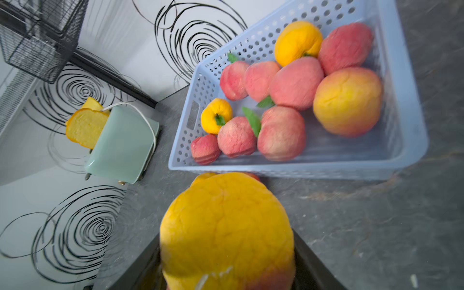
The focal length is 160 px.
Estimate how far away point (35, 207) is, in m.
0.528
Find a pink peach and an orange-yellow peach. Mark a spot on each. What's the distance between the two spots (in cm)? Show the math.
Pink peach: at (235, 136), depth ≈ 26.1 cm
Orange-yellow peach: at (348, 94), depth ≈ 16.4 cm
Gap in the image plane ≈ 11.5 cm
Depth gap = 26.1 - 16.4 = 9.7 cm
Straight-line distance = sqrt(gap in the image plane^2 + depth gap^2) = sqrt(11.5^2 + 9.7^2) = 15.0 cm
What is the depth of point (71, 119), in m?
0.455
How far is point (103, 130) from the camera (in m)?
0.496
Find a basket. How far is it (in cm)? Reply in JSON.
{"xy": [360, 163], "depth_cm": 12.9}
